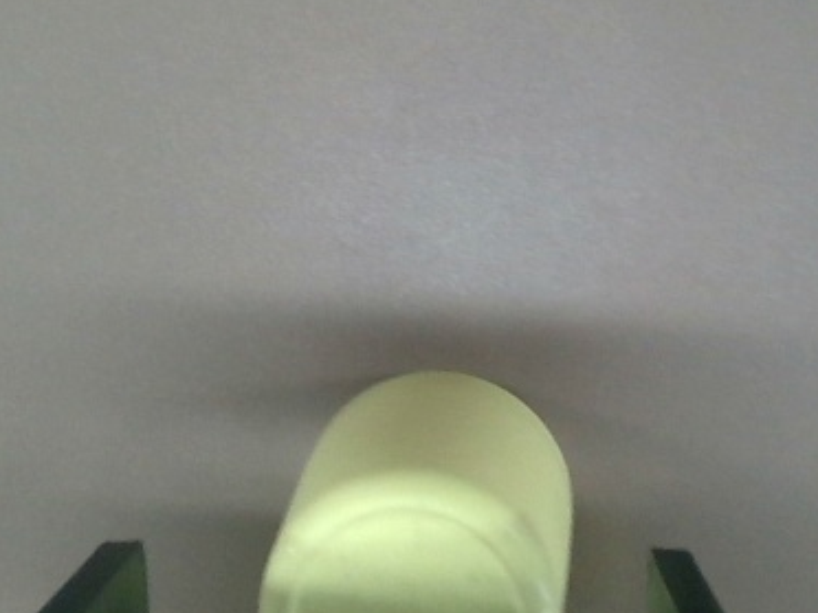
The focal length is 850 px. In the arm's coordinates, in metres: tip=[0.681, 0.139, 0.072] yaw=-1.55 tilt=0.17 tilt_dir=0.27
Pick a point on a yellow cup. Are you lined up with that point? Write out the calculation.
Yellow cup: at (414, 587)
Going straight down, the gripper lands at: (404, 569)
Error right in the image ≈ 0.002 m
Error up in the image ≈ -0.001 m
Image right, in the arm's axes = (cos(yaw), sin(yaw)) = (cos(-1.55), sin(-1.55)) = (0.021, -1.000)
Image up, in the arm's axes = (-sin(yaw), cos(yaw)) = (1.000, 0.021)
Move = error right × image right + error up × image up = 0.002 × (0.021, -1.000) + (-0.001) × (1.000, 0.021) = (-0.001, -0.002) m
Goal = tip + move = (0.681, 0.139) + (-0.001, -0.002) = (0.680, 0.137) m
Length of the move = √((-0.001)² + (-0.002)²) = 0.002 m
Lined up (within 0.02 m)? 0.002 < 0.02, so yes
